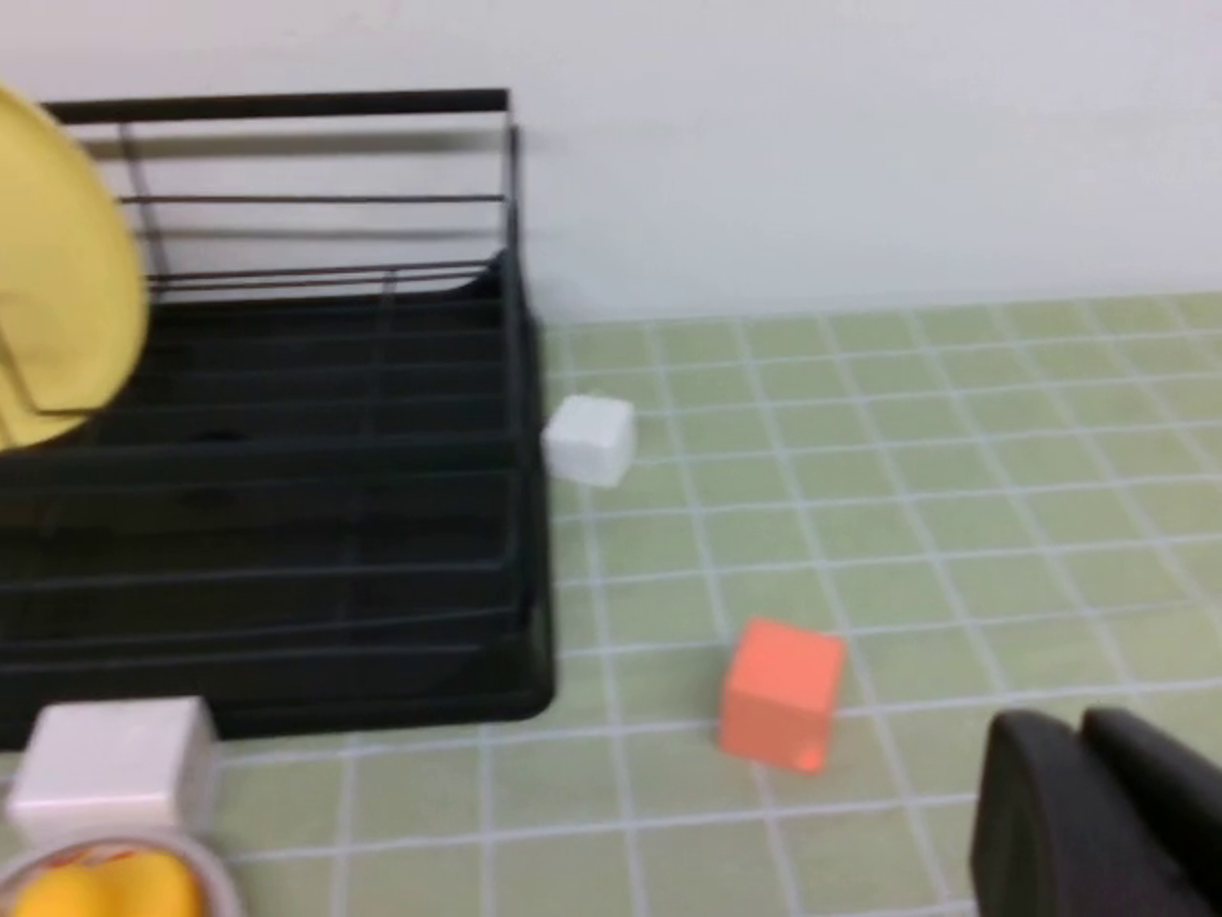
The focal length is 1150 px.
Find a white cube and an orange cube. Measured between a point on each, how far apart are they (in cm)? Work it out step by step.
White cube: pixel (589, 436), depth ≈ 51.7 cm
Orange cube: pixel (781, 694), depth ≈ 38.5 cm
Difference across the image ≈ 11.3 cm
Depth difference = 51.7 - 38.5 = 13.2 cm
Distance = √(difference across the image² + depth difference²) = √(11.3² + 13.2²) = 17.4 cm
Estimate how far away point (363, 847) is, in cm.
38.6
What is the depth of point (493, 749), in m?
0.417
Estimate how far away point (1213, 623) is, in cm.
46.8
